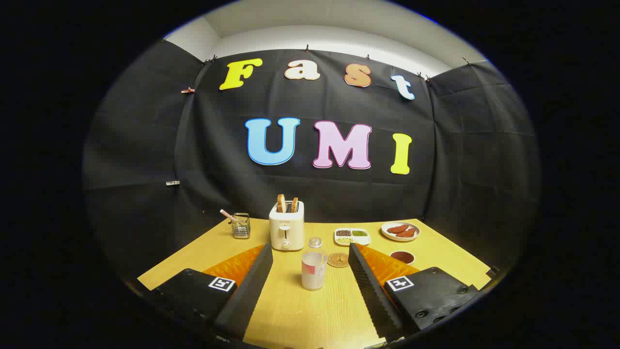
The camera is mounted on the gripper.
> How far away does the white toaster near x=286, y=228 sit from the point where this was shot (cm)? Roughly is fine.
Its depth is about 49cm.
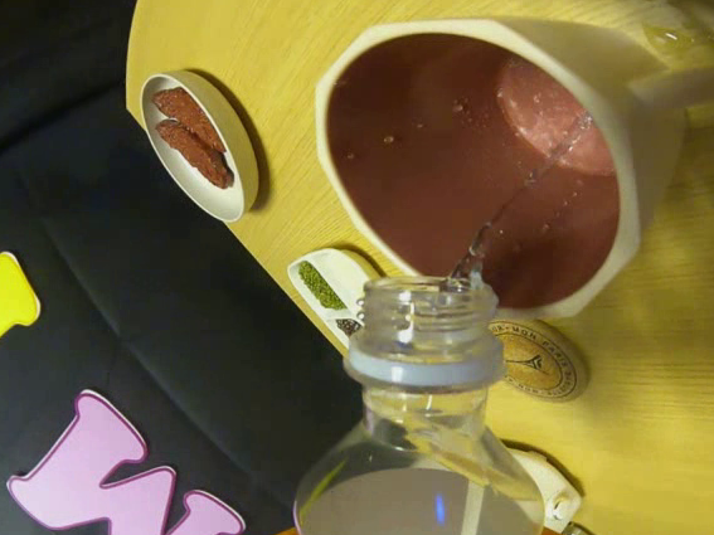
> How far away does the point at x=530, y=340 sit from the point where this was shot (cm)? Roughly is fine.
Its depth is about 27cm.
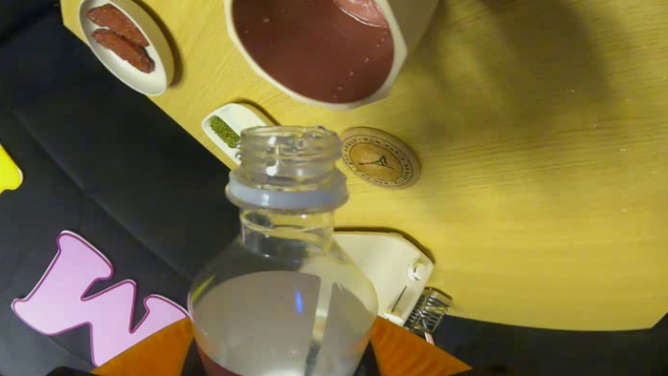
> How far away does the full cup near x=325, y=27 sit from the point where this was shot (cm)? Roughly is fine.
Its depth is about 17cm.
